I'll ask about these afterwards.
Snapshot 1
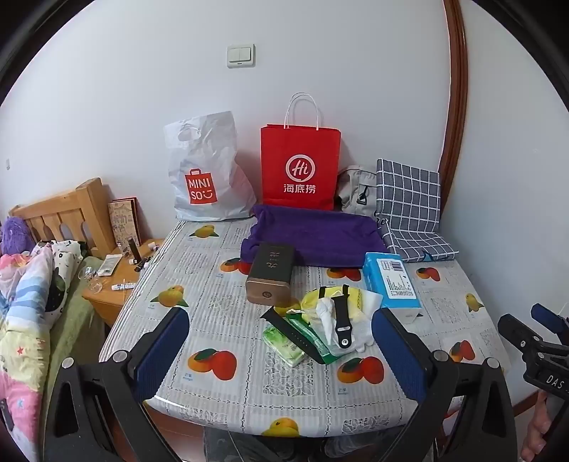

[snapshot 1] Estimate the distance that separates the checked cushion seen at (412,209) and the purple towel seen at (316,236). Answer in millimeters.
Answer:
332 millimeters
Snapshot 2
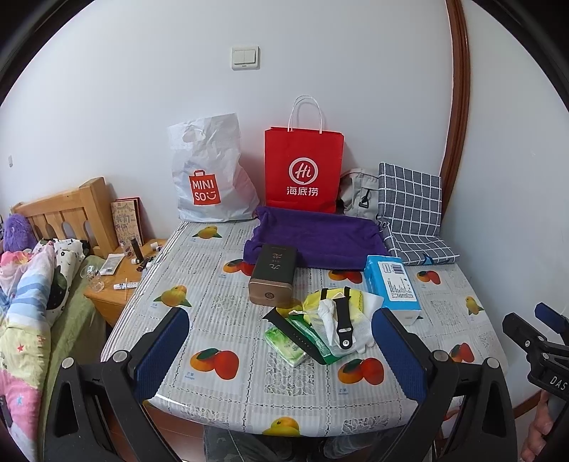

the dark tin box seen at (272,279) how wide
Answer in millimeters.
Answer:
76 millimeters
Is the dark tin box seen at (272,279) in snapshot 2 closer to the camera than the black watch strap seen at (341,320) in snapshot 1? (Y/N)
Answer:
N
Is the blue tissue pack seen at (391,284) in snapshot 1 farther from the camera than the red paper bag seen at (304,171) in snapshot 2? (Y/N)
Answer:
N
